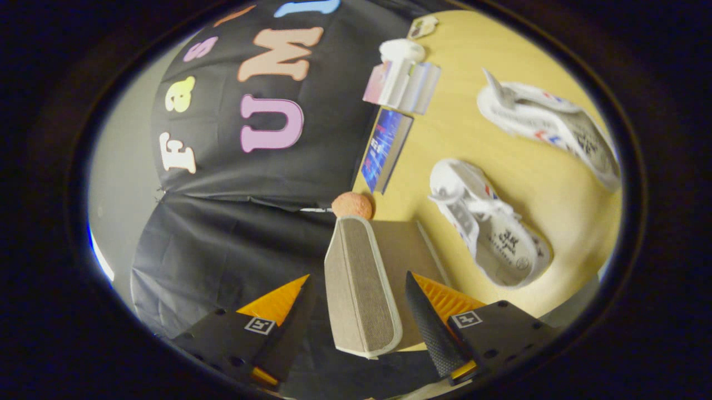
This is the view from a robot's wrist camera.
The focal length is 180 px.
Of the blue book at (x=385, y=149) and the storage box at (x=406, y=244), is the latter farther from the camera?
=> no
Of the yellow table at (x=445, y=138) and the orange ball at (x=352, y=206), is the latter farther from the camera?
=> yes
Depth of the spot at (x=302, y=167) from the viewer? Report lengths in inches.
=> about 34.5 inches
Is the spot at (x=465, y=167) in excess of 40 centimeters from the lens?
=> no
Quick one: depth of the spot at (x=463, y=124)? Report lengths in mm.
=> about 265 millimeters
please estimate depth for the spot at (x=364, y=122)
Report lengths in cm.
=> about 77.1 centimeters
